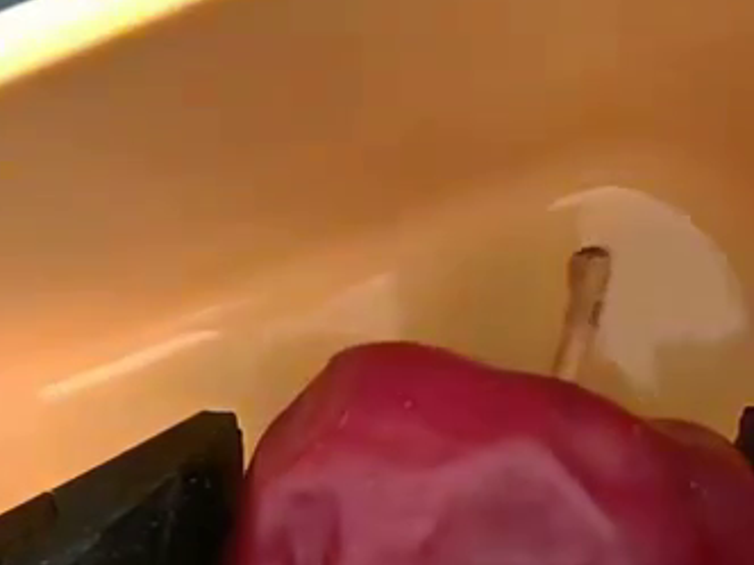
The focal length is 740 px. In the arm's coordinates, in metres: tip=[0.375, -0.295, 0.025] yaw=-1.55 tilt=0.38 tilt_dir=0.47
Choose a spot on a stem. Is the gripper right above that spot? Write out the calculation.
Stem: at (582, 298)
Where the gripper would land: (502, 427)
Gap right in the image ≈ 0.011 m
Gap up in the image ≈ 0.019 m
Image right, in the arm's axes = (cos(yaw), sin(yaw)) = (cos(-1.55), sin(-1.55)) = (0.021, -1.000)
Image up, in the arm's axes = (-sin(yaw), cos(yaw)) = (1.000, 0.021)
Move = gap right × image right + gap up × image up = 0.011 × (0.021, -1.000) + 0.019 × (1.000, 0.021) = (0.019, -0.011) m
New position = tip + move = (0.375, -0.295) + (0.019, -0.011) = (0.394, -0.306) m
Length of the move = √(0.019² + (-0.011)²) = 0.022 m
Lined up (within 0.02 m)? 0.022 ≥ 0.02, so no
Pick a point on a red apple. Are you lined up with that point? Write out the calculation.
Red apple: at (505, 536)
Where the gripper would land: (502, 427)
Gap right in the image ≈ 0.003 m
Gap up in the image ≈ -0.004 m
Image right, in the arm's axes = (cos(yaw), sin(yaw)) = (cos(-1.55), sin(-1.55)) = (0.021, -1.000)
Image up, in the arm's axes = (-sin(yaw), cos(yaw)) = (1.000, 0.021)
Move = gap right × image right + gap up × image up = 0.003 × (0.021, -1.000) + (-0.004) × (1.000, 0.021) = (-0.004, -0.003) m
New position = tip + move = (0.375, -0.295) + (-0.004, -0.003) = (0.371, -0.298) m
Length of the move = √((-0.004)² + (-0.003)²) = 0.005 m
Lined up (within 0.02 m)? 0.005 < 0.02, so yes
